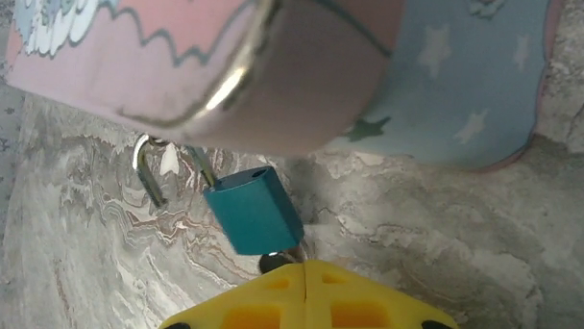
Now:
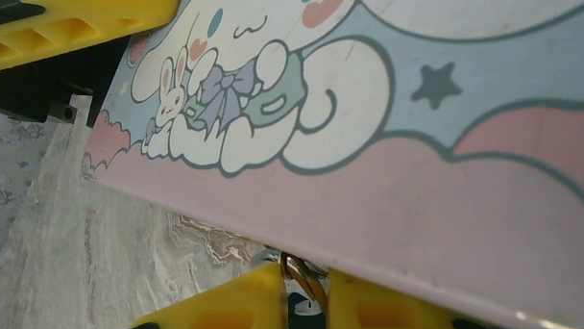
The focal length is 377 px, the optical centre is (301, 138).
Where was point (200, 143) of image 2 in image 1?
moved
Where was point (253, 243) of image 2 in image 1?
[193, 208]
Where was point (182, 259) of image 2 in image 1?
[141, 256]
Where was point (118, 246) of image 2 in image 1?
[88, 278]
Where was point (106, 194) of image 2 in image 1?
[66, 239]
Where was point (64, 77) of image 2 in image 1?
out of view
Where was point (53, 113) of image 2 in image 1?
moved
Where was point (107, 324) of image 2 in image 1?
out of view
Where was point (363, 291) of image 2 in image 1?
on the gripper
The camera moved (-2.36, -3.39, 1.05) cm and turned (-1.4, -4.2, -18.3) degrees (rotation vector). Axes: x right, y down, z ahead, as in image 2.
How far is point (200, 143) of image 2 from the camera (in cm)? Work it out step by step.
In image 1: it moved, so can't triangulate
Estimated depth ≈ 7.7 cm
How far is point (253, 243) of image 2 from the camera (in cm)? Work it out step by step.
In image 1: (193, 208)
Lens distortion: small
Without the rotation = (193, 208) rotated by (1.4, 4.2, 18.3) degrees = (208, 165)
Shift in y = 165 − 243 = -78 px
Pixels from centre = 165 − 138 = 27 px
Depth = (focal length × move down − pixels from centre × move ahead) / shift = (377 × (-3.39) − 27 × 1.05) / (-78) = (-1278.03 − 28.35) / (-78) = -1306.38 / (-78) = 16.7 cm
